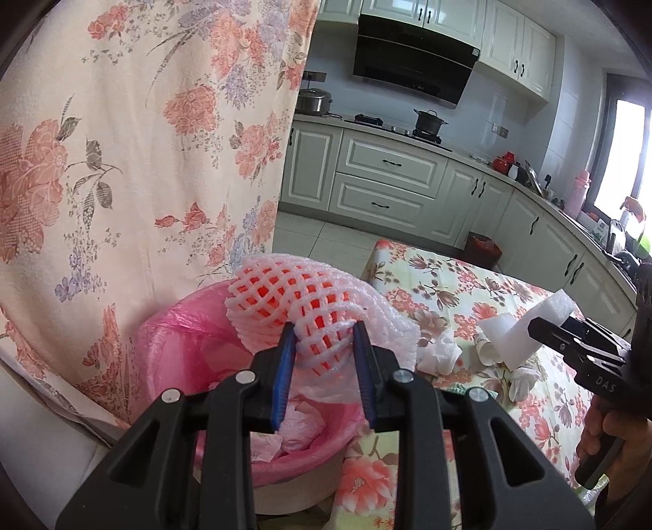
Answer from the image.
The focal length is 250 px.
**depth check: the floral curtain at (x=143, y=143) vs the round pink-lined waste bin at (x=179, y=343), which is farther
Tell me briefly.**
The round pink-lined waste bin is farther.

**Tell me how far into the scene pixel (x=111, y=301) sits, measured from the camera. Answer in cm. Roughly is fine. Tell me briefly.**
Somewhere near 20 cm.

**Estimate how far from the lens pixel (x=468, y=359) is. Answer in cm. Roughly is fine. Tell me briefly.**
The depth is 35 cm.

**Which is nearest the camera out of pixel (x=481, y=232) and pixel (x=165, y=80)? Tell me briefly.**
Pixel (x=165, y=80) sits closer.

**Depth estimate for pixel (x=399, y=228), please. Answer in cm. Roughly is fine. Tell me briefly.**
183 cm from the camera.

